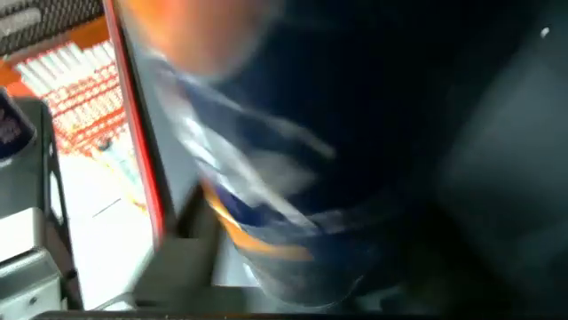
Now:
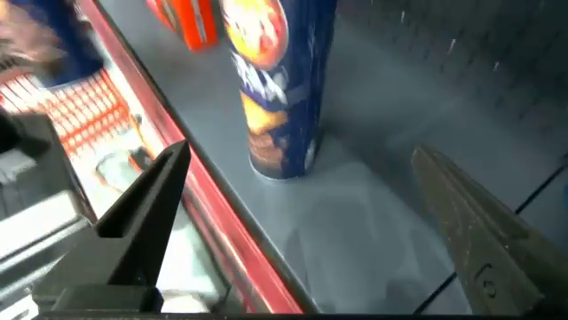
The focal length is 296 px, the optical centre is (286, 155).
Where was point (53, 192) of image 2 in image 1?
[18, 207]
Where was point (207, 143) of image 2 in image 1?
[180, 195]
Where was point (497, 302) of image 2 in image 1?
on the gripper
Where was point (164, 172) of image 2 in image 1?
on the gripper
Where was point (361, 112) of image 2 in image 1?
[455, 173]
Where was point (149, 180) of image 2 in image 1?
on the gripper
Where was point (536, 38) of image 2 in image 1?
out of view
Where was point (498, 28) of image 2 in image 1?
out of view
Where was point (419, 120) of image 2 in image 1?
out of view
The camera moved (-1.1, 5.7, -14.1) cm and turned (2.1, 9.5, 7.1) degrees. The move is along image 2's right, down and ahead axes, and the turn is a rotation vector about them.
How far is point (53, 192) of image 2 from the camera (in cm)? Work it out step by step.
Match in image 1: (18, 207)
Lens distortion: small
Corrected for the turn = (18, 207) rotated by (-2.1, -9.5, -7.1) degrees = (-80, 272)
Shift in x = -80 − 53 = -133 px
Pixels from centre = -80 − 286 = -366 px
Depth = (focal length × move right − pixels from centre × move ahead) ÷ shift = (296 × (-1.1) − (-366) × (-14.1)) ÷ (-133) = (-325.6 − 5160.6) ÷ (-133) = -5486.2 ÷ (-133) = 41.2 cm
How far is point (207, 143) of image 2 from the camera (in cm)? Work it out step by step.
Match in image 1: (180, 195)
Lens distortion: small
Corrected for the turn = (180, 195) rotated by (-2.1, -9.5, -7.1) degrees = (127, 227)
Shift in y = 227 − 143 = 84 px
Pixels from centre = 227 − 155 = 72 px
Depth = (focal length × move down − pixels from centre × move ahead) ÷ shift = (296 × 5.7 − 72 × (-14.1)) ÷ 84 = (1687.2 − (-1015.2)) ÷ 84 = 2702.4 ÷ 84 = 32.2 cm
